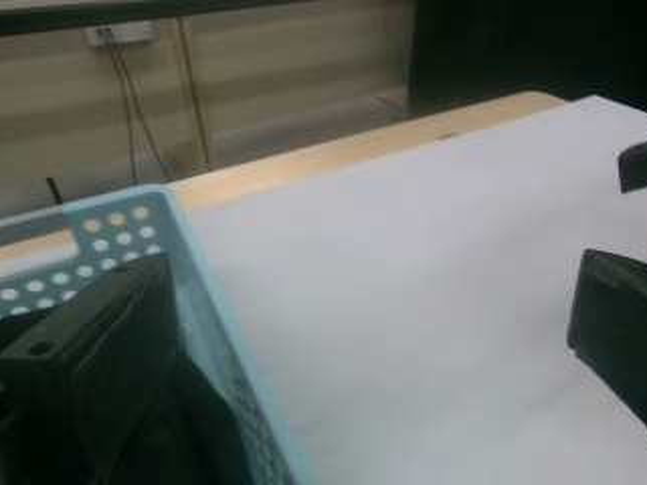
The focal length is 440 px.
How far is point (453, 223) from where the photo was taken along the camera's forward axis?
1.297ft

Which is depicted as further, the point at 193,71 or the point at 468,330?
the point at 193,71

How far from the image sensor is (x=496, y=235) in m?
0.380

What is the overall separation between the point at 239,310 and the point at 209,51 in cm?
129.9

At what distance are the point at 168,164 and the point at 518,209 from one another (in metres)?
1.488

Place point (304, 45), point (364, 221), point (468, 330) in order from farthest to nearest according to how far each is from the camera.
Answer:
point (304, 45) → point (364, 221) → point (468, 330)

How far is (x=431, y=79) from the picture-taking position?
5.112 feet

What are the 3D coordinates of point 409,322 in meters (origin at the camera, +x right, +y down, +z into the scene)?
(0.060, 0.056, 0.305)

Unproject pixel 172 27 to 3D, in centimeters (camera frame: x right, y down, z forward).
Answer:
(-44.4, -63.6, 129.7)

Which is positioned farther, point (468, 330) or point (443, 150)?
point (443, 150)

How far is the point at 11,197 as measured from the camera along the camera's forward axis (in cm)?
166.7

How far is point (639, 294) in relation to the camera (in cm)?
7.4

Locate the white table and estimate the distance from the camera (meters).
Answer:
(425, 304), 0.319 meters

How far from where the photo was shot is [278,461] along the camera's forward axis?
0.159m

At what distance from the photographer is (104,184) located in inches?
66.62

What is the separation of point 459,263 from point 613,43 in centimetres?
109.8

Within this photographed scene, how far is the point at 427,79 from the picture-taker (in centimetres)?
156.1

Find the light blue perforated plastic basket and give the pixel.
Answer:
(205, 304)

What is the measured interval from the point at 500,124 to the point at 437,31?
1034mm
